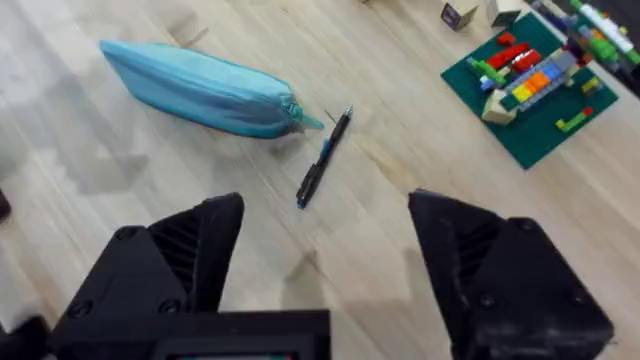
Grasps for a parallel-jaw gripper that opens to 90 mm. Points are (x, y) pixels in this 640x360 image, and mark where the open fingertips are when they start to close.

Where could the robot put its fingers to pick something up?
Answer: [[580, 77], [592, 102]]

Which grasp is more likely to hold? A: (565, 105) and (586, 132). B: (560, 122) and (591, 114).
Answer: A

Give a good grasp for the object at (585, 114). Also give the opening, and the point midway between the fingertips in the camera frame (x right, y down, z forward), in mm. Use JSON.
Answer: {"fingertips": [[565, 111], [582, 133]], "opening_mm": 34, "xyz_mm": [310, -65, 455]}

